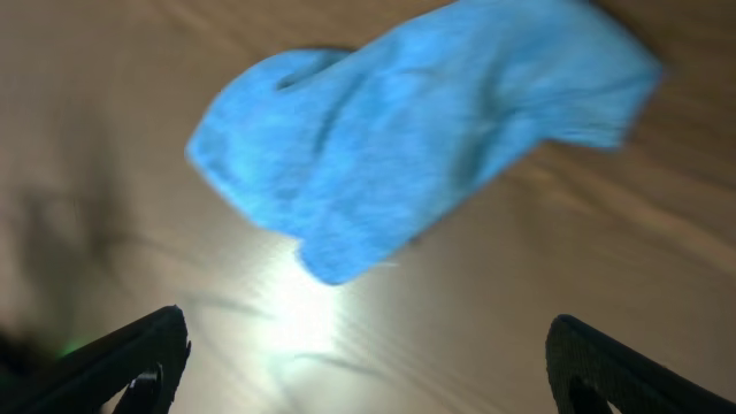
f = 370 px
Question: Relative to the gripper's current aim, how far over and up or down is the blue cloth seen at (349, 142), in centimeters? Just the number. Count left and up as positive.
Answer: (+1.2, +0.1)

Question: Would a 10 cm advance of the TCP along its approach vector fall short of the blue cloth? Reply YES or NO.
Answer: YES

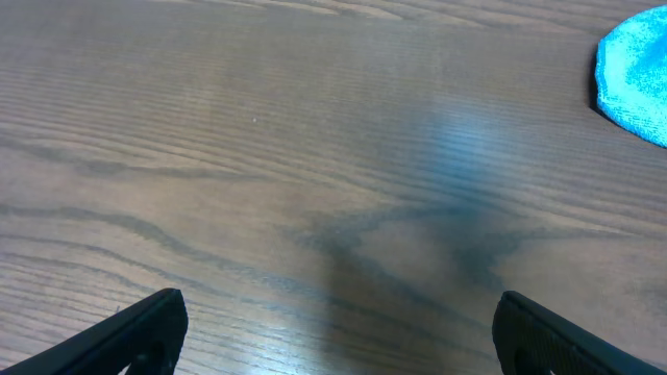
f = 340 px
Question: Relative to the gripper's current aim, how far over and up or down is the blue cloth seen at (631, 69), in centimeters? Just the number. Positive means left and up.
Answer: (-22.1, +4.2)

Question: Would a 46 cm advance of the TCP along its approach vector fall short of the blue cloth? Reply YES or NO.
Answer: NO

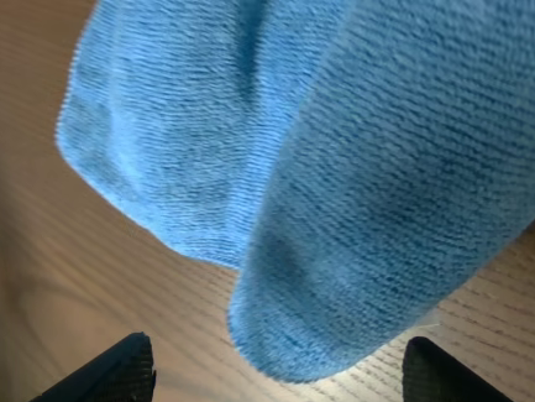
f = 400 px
Question: Relative to the gripper's current aim, how far over and up or down is the blue cloth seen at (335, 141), in centimeters? Just the number. Count left and up as positive.
Answer: (-1.4, +4.9)

